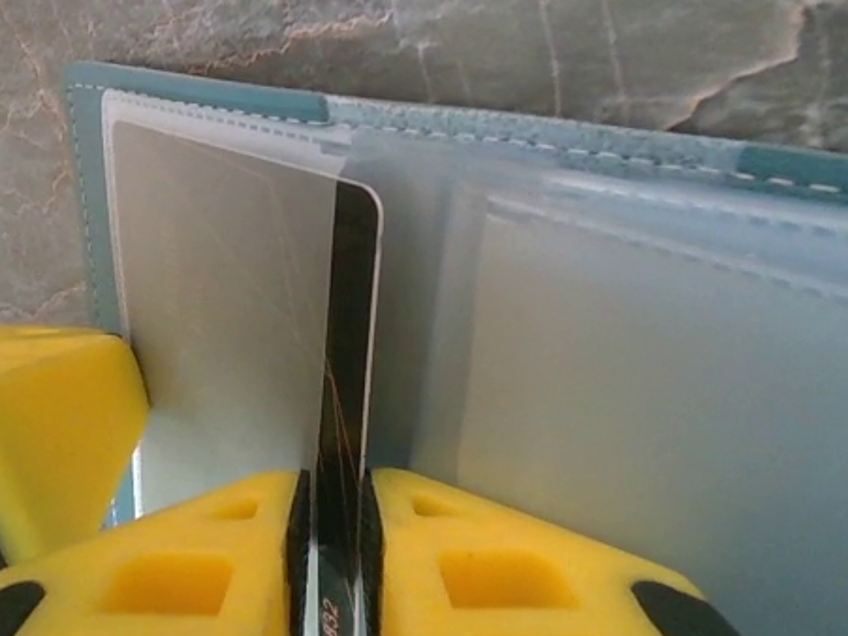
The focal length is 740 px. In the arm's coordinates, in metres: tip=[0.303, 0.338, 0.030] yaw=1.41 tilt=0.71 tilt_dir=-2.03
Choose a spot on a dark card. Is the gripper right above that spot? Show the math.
Dark card: pixel (354, 317)
Going straight down, the gripper lands at: (356, 486)
Gap right in the picture: about -0.002 m
Gap up in the picture: about 0.023 m
Picture right, in the arm's axes = (cos(yaw), sin(yaw)) = (cos(1.41), sin(1.41)) = (0.160, 0.987)
Picture up, in the arm's axes = (-sin(yaw), cos(yaw)) = (-0.987, 0.160)
Move = gap right * picture right + gap up * picture up = -0.002 * (0.160, 0.987) + 0.023 * (-0.987, 0.160) = (-0.023, 0.002) m
New position = tip + move = (0.303, 0.338) + (-0.023, 0.002) = (0.280, 0.340) m
Length of the move = sqrt((-0.023)^2 + 0.002^2) = 0.023 m
Lined up (within 0.02 m)? 0.023 >= 0.02, so no
